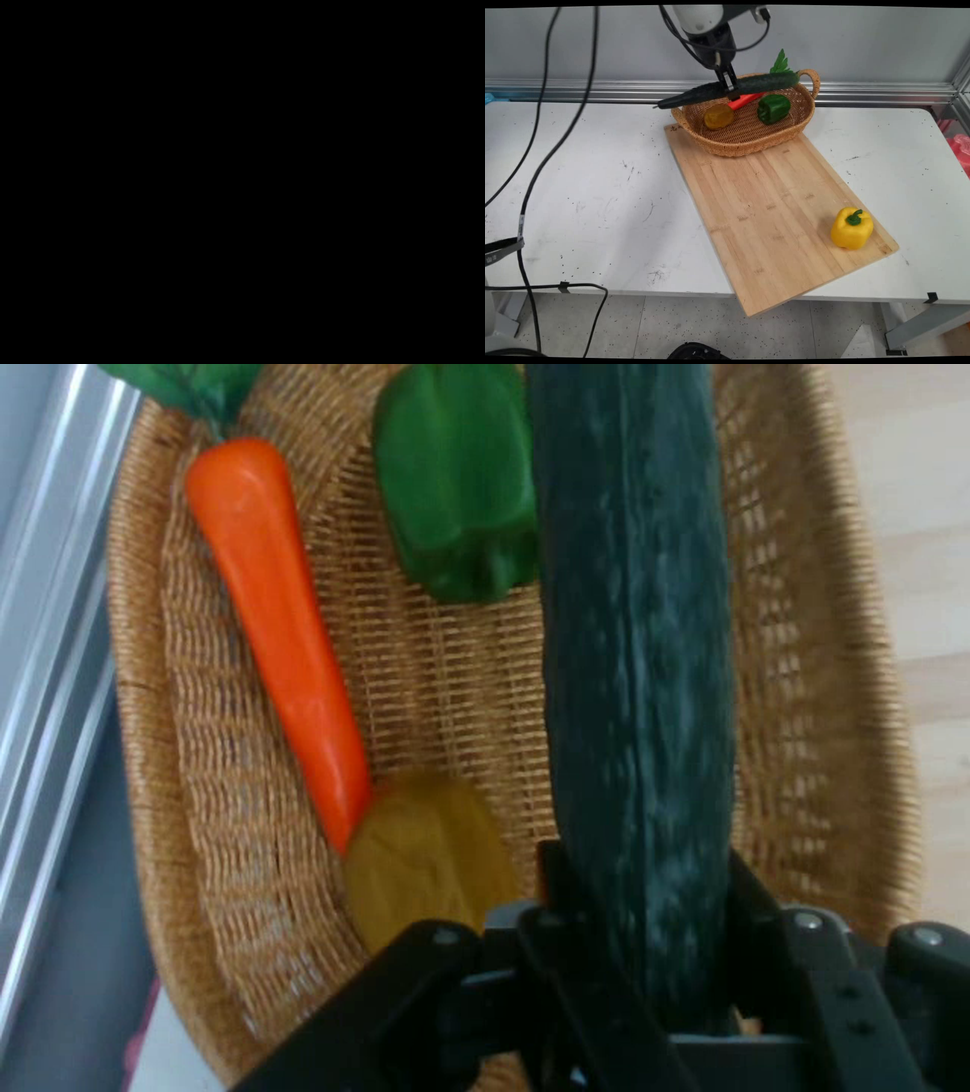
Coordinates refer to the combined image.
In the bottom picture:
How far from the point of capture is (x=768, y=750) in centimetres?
34.4

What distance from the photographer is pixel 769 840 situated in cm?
34.4

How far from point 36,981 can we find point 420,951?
0.38 m

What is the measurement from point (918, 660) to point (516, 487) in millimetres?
166

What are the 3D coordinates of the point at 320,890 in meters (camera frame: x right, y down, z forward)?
(-0.068, 0.067, 0.377)

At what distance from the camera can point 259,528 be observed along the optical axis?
339 mm

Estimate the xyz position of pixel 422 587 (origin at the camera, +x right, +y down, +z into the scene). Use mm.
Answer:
(-27, -58, 381)

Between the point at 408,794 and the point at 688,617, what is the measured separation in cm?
21.4

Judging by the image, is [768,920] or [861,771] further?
[861,771]

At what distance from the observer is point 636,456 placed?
0.14 m

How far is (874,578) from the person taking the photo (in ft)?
0.92

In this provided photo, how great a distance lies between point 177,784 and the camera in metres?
0.35

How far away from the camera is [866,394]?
35.9 centimetres

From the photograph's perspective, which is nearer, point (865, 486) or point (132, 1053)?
point (865, 486)

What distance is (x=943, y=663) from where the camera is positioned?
0.35 m

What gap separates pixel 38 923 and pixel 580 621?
387mm

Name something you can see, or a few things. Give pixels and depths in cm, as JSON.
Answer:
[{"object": "cucumber", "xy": [636, 669], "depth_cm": 13.7}, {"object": "dull yellow-brown rounded vegetable", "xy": [426, 851], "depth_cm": 33.1}, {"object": "dark green bell pepper", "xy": [453, 476], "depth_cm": 32.0}]

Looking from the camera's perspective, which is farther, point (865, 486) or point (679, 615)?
point (865, 486)
